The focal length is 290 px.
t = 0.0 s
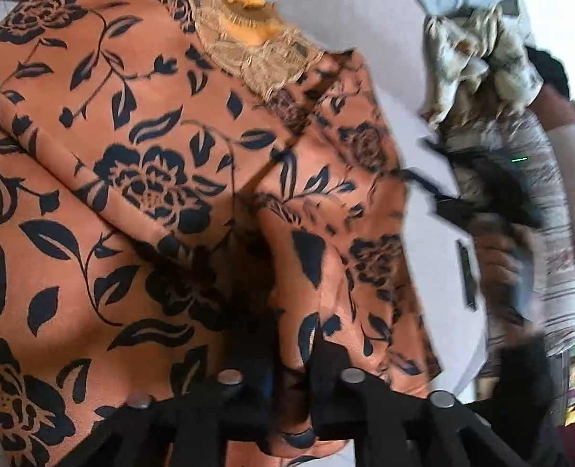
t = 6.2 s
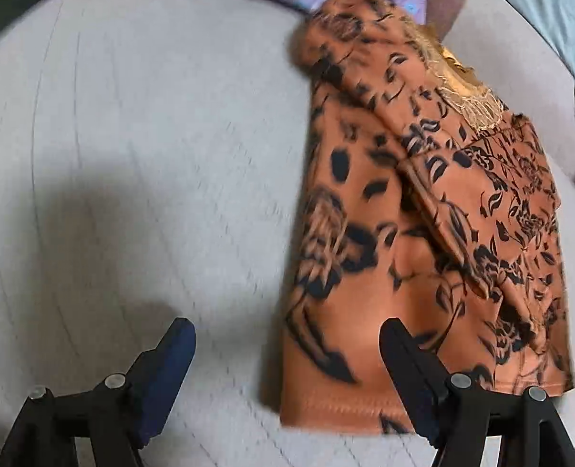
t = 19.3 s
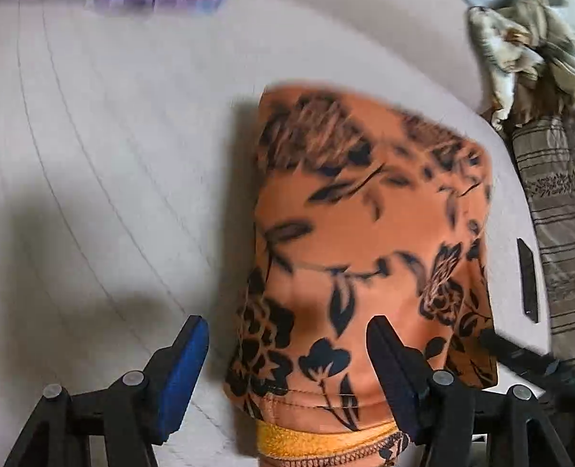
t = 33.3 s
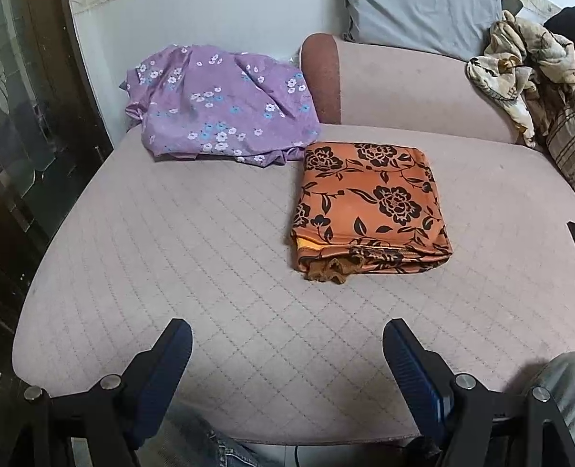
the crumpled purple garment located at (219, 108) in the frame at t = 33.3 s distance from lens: 23.9 inches
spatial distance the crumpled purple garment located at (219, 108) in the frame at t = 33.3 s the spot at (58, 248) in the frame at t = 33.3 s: 18.0 inches
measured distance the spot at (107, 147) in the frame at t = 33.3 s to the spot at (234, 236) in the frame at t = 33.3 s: 36.1 inches
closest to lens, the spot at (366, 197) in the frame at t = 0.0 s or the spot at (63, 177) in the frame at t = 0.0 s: the spot at (63, 177) in the frame at t = 0.0 s
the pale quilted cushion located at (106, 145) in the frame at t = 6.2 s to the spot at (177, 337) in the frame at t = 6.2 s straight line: 5.2 inches
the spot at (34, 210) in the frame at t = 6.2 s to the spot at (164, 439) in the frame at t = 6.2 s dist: 5.7 inches
